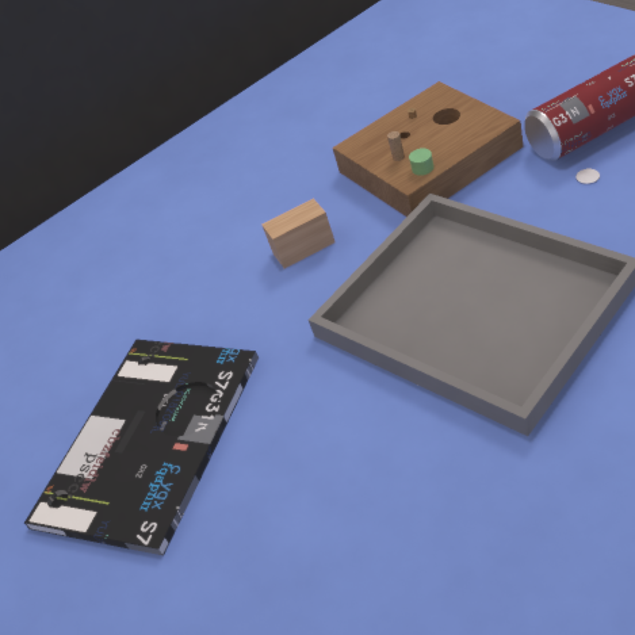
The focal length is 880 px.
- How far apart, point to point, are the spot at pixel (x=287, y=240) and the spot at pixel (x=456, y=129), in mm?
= 205
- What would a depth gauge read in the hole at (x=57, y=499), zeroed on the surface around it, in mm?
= 6
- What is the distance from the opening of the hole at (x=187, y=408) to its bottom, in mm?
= 5
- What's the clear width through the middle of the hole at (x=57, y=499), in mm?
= 16
